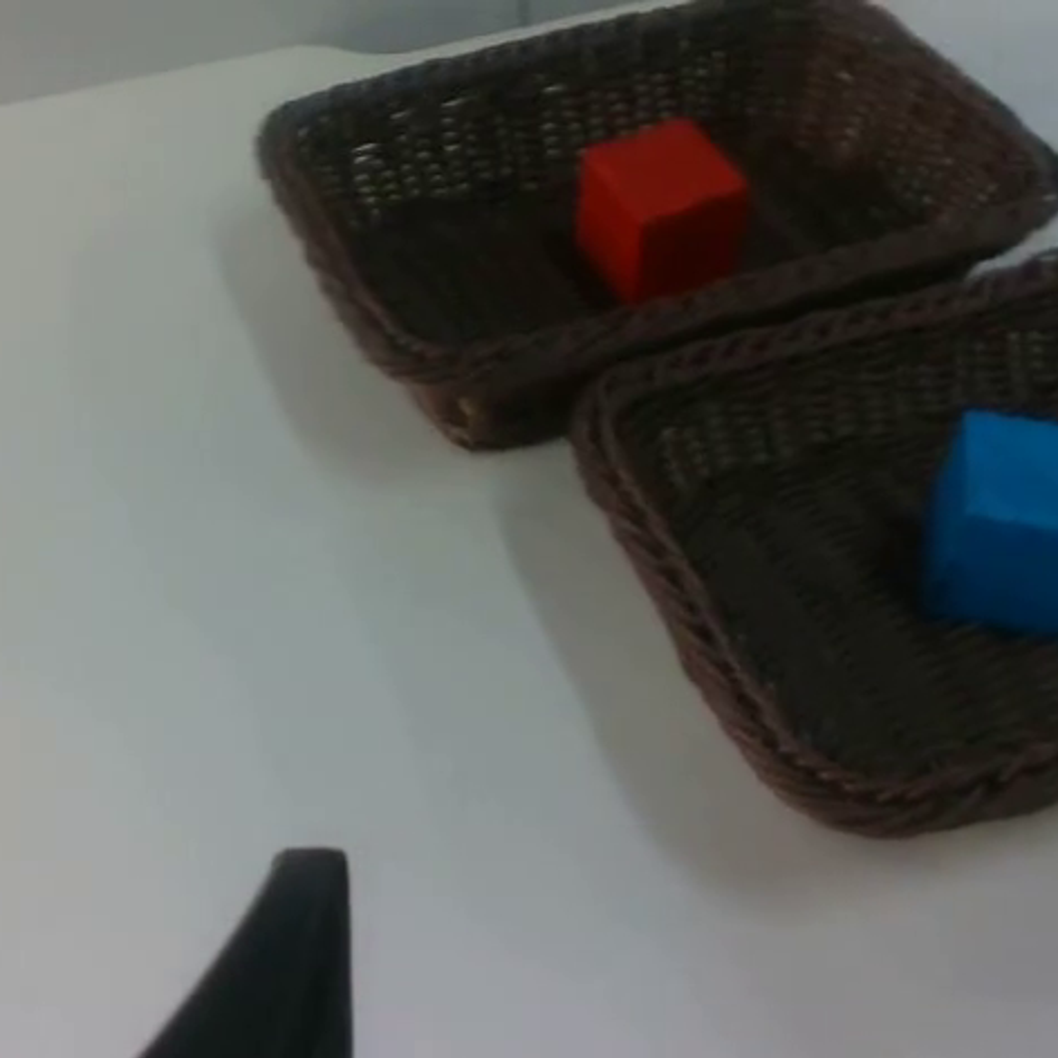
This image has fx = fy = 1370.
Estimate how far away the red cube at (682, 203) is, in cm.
56.5
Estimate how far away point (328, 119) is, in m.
0.59
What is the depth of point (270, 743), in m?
0.47
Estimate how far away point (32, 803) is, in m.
0.45
